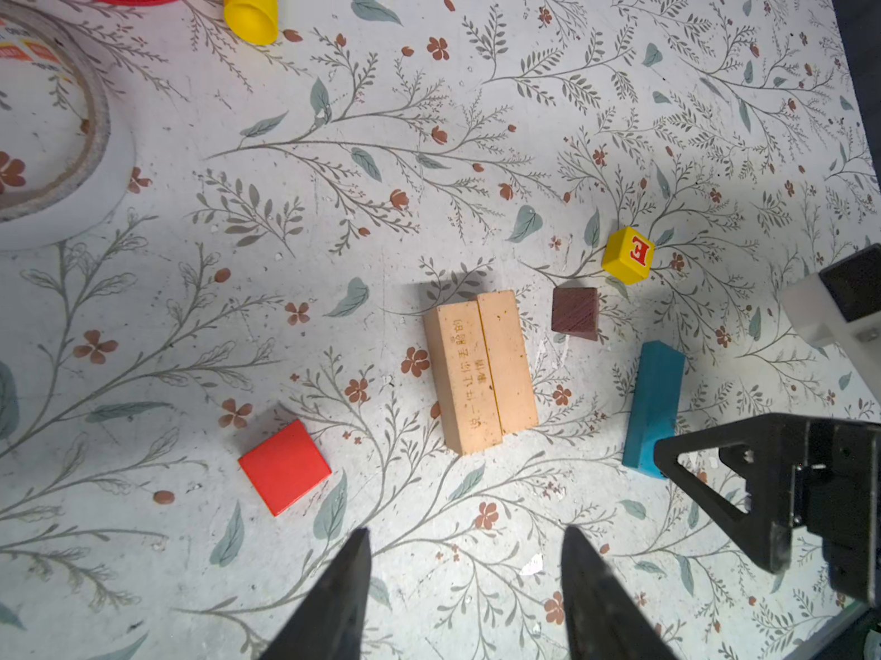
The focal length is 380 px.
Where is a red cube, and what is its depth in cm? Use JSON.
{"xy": [283, 466], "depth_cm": 17.5}
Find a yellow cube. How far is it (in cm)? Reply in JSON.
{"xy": [630, 249], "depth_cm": 27.5}
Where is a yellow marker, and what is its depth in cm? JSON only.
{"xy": [254, 31], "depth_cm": 20.2}
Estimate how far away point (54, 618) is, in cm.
15.0
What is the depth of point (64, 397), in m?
0.160
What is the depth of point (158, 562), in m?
0.165
